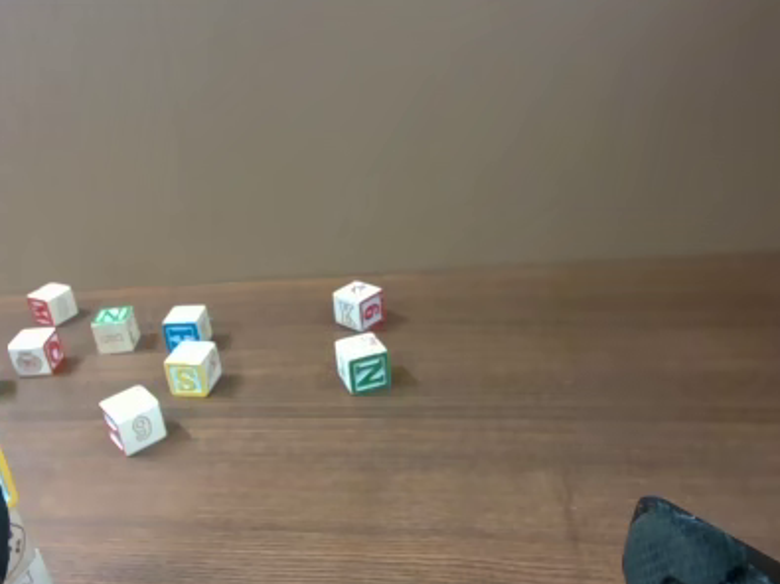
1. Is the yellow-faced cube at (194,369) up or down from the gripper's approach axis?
down
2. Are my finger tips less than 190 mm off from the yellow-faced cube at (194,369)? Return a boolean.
false
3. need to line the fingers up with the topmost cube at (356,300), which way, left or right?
right
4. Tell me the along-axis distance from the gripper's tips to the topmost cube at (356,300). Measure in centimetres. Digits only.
40.7
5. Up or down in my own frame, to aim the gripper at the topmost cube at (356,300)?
down
